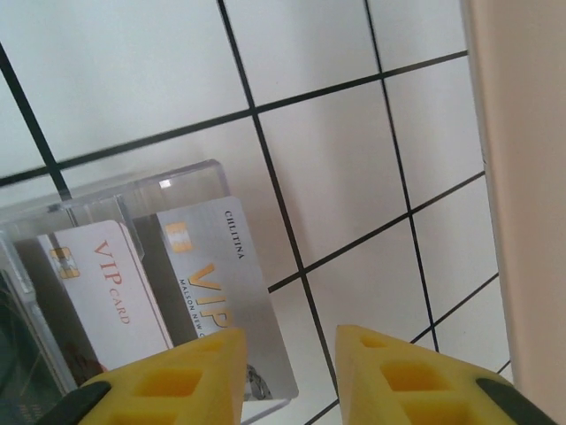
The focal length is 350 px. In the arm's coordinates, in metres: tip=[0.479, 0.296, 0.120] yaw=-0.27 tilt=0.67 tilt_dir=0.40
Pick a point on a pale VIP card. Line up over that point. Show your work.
Pale VIP card: pixel (207, 238)
Where the gripper would land: (227, 303)
Gap right in the picture ~ -0.007 m
Gap up in the picture ~ 0.025 m
Picture right, in the arm's axes = (cos(yaw), sin(yaw)) = (cos(-0.27), sin(-0.27)) = (0.964, -0.267)
Picture up, in the arm's axes = (-sin(yaw), cos(yaw)) = (0.267, 0.964)
Move = gap right * picture right + gap up * picture up = -0.007 * (0.964, -0.267) + 0.025 * (0.267, 0.964) = (0.000, 0.026) m
Target = tip + move = (0.479, 0.296) + (0.000, 0.026) = (0.479, 0.322) m
Length of the move = sqrt(0.000**2 + 0.026**2) = 0.026 m
Already lined up (within 0.02 m)? 0.026 >= 0.02, so no
